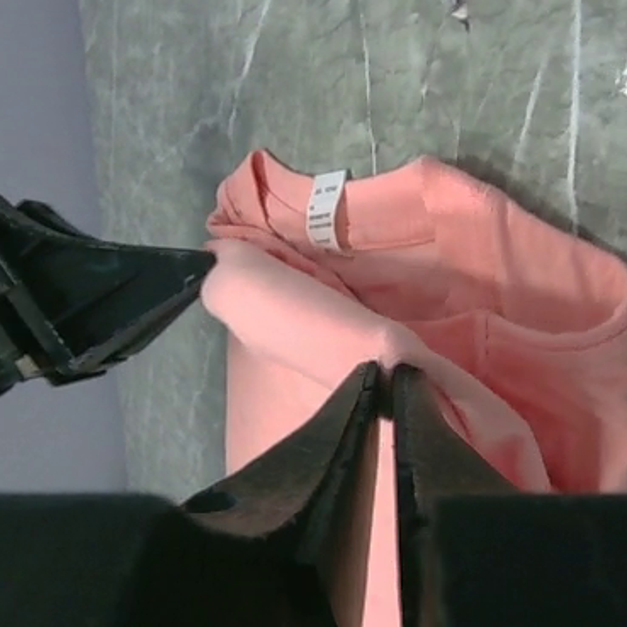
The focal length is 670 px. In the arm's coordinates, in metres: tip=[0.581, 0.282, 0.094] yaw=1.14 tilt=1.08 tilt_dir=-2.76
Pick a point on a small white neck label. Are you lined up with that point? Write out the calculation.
Small white neck label: at (327, 189)
Where the gripper would land if lowered vertically: (535, 338)
Offset right in the image ≈ -0.133 m
Offset up in the image ≈ 0.030 m
Image right, in the arm's axes = (cos(yaw), sin(yaw)) = (cos(1.14), sin(1.14)) = (0.418, 0.909)
Image up, in the arm's axes = (-sin(yaw), cos(yaw)) = (-0.909, 0.418)
Move = offset right · image right + offset up · image up = -0.133 · (0.418, 0.909) + 0.030 · (-0.909, 0.418) = (-0.083, -0.108) m
New position = tip + move = (0.581, 0.282) + (-0.083, -0.108) = (0.498, 0.174) m
Distance to move = √((-0.083)² + (-0.108)²) = 0.136 m
Lined up (within 0.02 m)? 0.136 ≥ 0.02, so no
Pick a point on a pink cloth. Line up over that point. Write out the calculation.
Pink cloth: at (449, 282)
Where the gripper would land if lowered vertically: (535, 338)
Offset right in the image ≈ -0.048 m
Offset up in the image ≈ 0.006 m
Image right, in the arm's axes = (cos(yaw), sin(yaw)) = (cos(1.14), sin(1.14)) = (0.418, 0.909)
Image up, in the arm's axes = (-sin(yaw), cos(yaw)) = (-0.909, 0.418)
Move = offset right · image right + offset up · image up = -0.048 · (0.418, 0.909) + 0.006 · (-0.909, 0.418) = (-0.026, -0.041) m
New position = tip + move = (0.581, 0.282) + (-0.026, -0.041) = (0.555, 0.241) m
Distance to move = √((-0.026)² + (-0.041)²) = 0.049 m
Lined up already (within 0.02 m)? 0.049 ≥ 0.02, so no
